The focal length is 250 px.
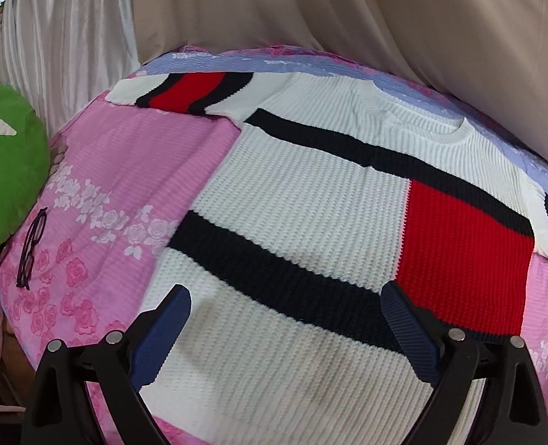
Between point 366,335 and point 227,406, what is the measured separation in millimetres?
134

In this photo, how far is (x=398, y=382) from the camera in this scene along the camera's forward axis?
162 mm

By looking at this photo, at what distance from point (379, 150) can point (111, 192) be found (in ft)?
1.222

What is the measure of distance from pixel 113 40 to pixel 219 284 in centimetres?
64.4

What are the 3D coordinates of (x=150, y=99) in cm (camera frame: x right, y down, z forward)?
(-25.3, -24.4, 40.8)

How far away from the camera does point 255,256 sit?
0.750 ft

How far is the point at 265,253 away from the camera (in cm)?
23.1

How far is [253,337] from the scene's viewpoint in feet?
0.644

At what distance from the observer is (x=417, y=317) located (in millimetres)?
78

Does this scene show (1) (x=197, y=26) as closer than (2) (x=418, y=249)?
No

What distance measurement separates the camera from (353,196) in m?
0.264

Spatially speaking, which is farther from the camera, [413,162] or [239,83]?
[239,83]

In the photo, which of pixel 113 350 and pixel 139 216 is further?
pixel 139 216

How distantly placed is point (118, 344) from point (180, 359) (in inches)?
5.78

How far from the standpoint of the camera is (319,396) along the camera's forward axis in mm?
163

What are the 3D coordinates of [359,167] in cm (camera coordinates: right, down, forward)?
(10.5, -6.8, 28.5)

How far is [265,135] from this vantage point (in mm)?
318
